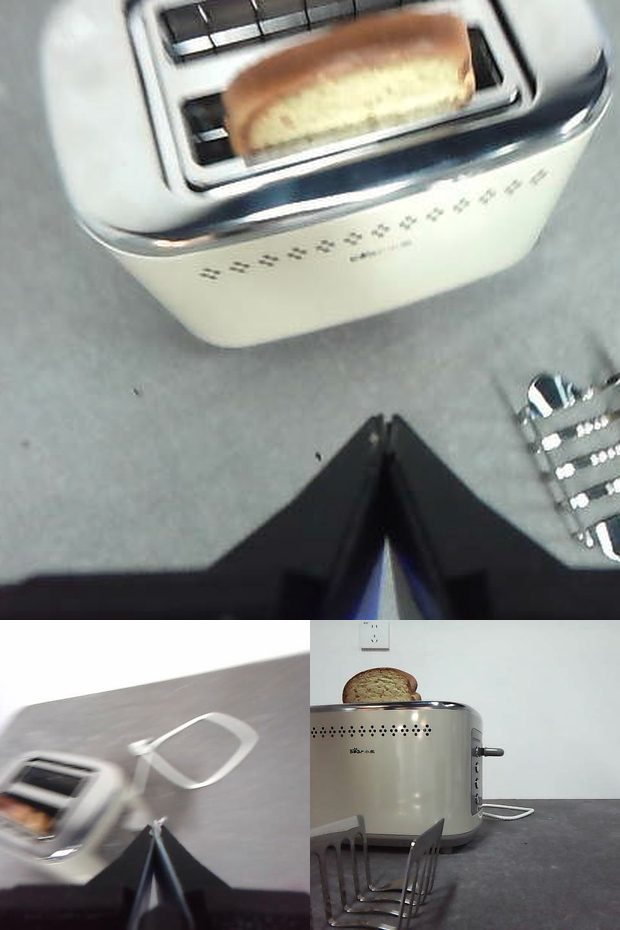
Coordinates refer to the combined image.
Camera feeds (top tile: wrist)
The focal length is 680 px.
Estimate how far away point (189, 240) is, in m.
0.277
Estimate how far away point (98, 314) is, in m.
0.456
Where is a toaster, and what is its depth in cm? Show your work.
Pixel: (345, 254)
Edges: (63, 183), (607, 48)
Size in the image = sqrt((607 - 63)^2 + (183 - 48)^2) = 561 px
Real size ≈ 24.1 cm
Depth = focal length * real size / size in the image = 680 * 24.1 / 561 = 29.2 cm
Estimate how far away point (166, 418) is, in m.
0.432
